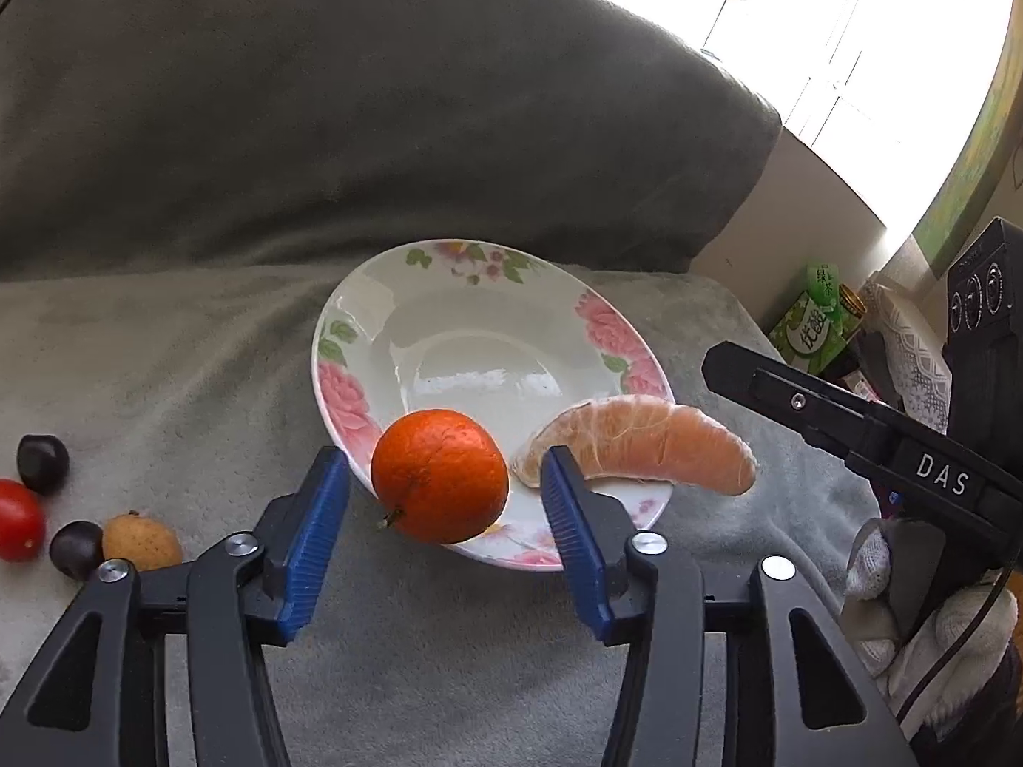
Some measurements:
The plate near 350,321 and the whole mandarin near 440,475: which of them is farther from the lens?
The plate is the farther one.
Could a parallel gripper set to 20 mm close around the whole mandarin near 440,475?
no
